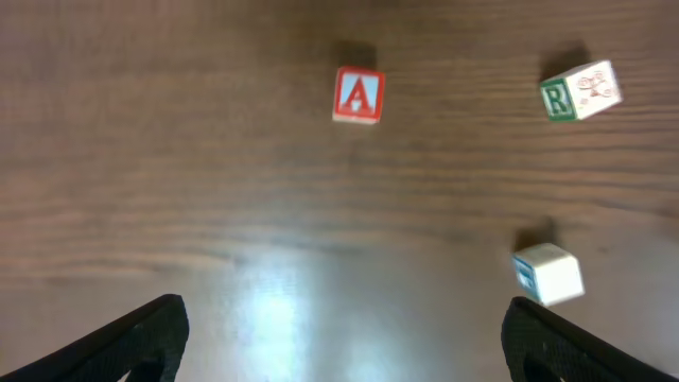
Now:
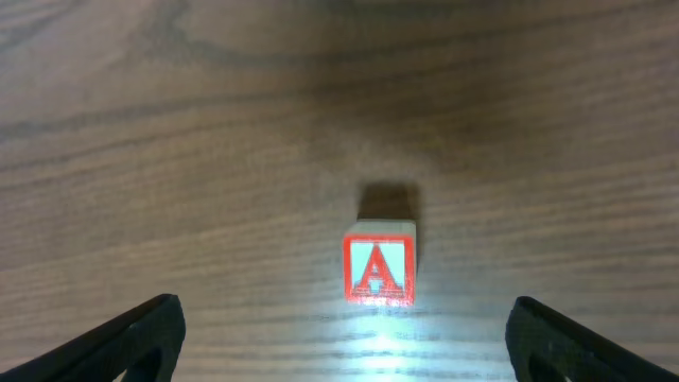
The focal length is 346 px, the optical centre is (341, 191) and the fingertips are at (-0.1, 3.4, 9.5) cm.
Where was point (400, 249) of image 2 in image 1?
[375, 82]
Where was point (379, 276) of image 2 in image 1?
[359, 99]
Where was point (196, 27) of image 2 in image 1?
out of view
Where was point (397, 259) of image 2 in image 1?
[372, 88]
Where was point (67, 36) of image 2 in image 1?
out of view
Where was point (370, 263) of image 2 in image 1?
[354, 90]
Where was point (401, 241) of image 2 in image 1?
[377, 76]
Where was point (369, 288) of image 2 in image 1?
[351, 107]
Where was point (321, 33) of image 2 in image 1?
out of view
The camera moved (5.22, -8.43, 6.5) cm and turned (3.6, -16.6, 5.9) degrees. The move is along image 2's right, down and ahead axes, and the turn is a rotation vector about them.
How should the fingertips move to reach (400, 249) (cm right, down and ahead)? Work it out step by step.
Match in image 1: (375, 82)
Lens distortion: small
With the camera's turn undone = (375, 82) rotated by (-3.6, 16.6, -5.9) degrees = (469, 91)
Disparity in y = 91 - 249 = -158 px
Pixels from centre = 91 - 191 = -100 px
Depth = (focal length * move down - pixels from centre * move ahead) / disparity = (346 * (-8.43) - (-100) * 6.5) / (-158) = (-2916.78 - (-650)) / (-158) = -2266.78 / (-158) = 14.3 cm
Right of the camera = (x - centre x) * depth / focal length = (400 - 341) * 14.3 / 346 = 2.4 cm
Down from the camera = (y - centre y) * depth / focal length = (249 - 191) * 14.3 / 346 = 2.4 cm
Offset = (right, down, depth) - fingertips = (2.4, 2.4, 14.3) - (-0.1, 3.4, 9.5) = (2.5, -1.0, 4.8) cm
Between the fingers? no
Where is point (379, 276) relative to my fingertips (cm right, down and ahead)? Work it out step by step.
Match in image 1: (359, 99)
Lens distortion: small
With the camera's turn undone = (359, 99) rotated by (-3.6, 16.6, -5.9) degrees = (454, 111)
Disparity in y = 111 - 276 = -165 px
Pixels from centre = 111 - 191 = -80 px
Depth = (focal length * move down - pixels from centre * move ahead) / disparity = (346 * (-8.43) - (-80) * 6.5) / (-165) = (-2916.78 - (-520)) / (-165) = -2396.78 / (-165) = 14.5 cm
Right of the camera = (x - centre x) * depth / focal length = (379 - 341) * 14.5 / 346 = 1.6 cm
Down from the camera = (y - centre y) * depth / focal length = (276 - 191) * 14.5 / 346 = 3.6 cm
Offset = (right, down, depth) - fingertips = (1.6, 3.6, 14.5) - (-0.1, 3.4, 9.5) = (1.7, 0.2, 5.0) cm
Between the fingers? no
